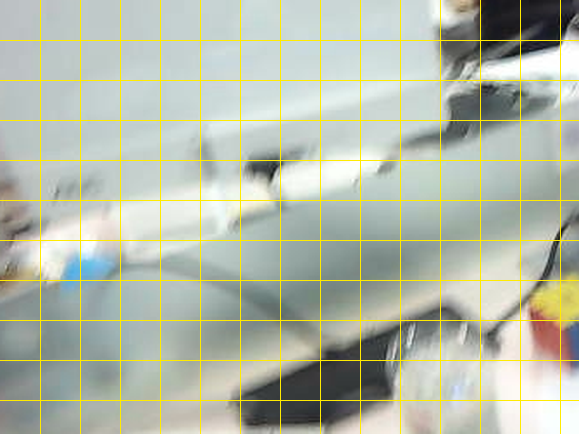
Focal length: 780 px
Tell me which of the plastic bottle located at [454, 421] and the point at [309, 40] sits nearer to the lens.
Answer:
I'd say the plastic bottle located at [454, 421].
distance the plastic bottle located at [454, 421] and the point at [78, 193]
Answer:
Roughly 63 cm.
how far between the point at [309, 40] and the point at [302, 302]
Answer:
It comes to 30 cm.
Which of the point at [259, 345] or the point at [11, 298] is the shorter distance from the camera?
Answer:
Closer: the point at [11, 298]
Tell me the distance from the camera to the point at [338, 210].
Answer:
Approximately 83 cm.
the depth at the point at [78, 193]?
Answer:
It's about 96 cm away.
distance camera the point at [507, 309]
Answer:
Depth: 83 cm.
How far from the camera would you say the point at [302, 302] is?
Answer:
I'd estimate 86 cm.
